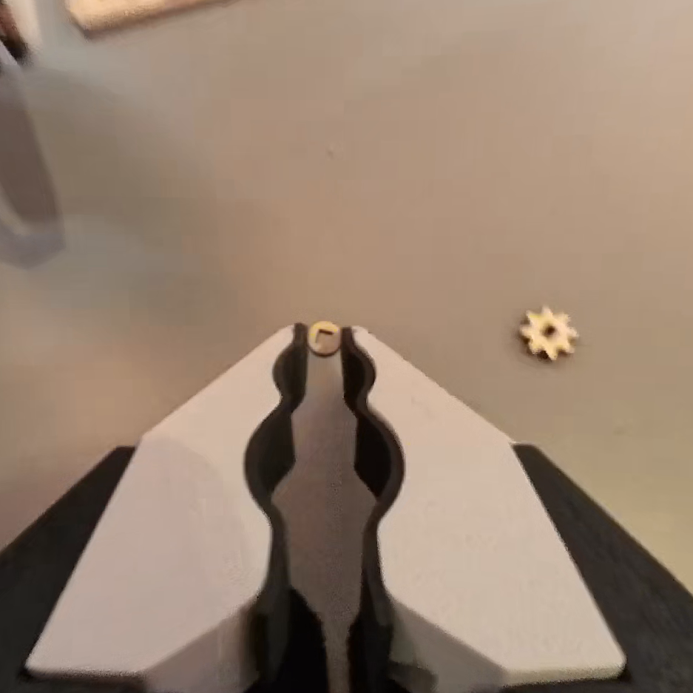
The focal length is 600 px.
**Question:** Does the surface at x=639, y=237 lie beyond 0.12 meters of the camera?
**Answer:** Yes

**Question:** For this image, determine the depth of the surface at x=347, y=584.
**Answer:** 0.150 meters

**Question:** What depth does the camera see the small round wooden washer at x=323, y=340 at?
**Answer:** 0.175 meters

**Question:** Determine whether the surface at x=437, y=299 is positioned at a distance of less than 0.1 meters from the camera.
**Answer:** No

